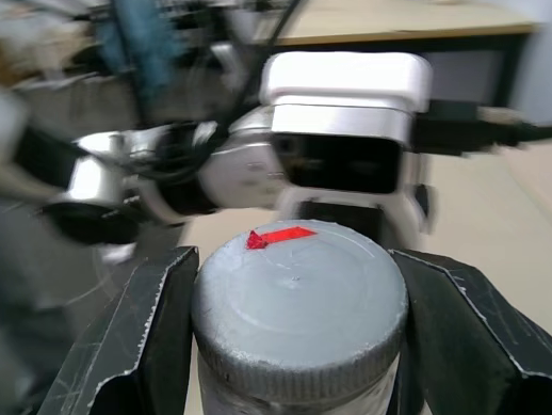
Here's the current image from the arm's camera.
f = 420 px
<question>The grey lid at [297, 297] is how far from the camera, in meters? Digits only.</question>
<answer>0.086</answer>
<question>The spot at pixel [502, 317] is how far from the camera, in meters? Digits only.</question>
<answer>0.066</answer>
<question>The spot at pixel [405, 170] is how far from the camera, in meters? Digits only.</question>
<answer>0.138</answer>
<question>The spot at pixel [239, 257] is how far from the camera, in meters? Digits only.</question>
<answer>0.095</answer>
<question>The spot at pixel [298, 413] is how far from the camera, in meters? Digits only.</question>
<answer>0.077</answer>
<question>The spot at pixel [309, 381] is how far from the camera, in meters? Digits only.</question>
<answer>0.072</answer>
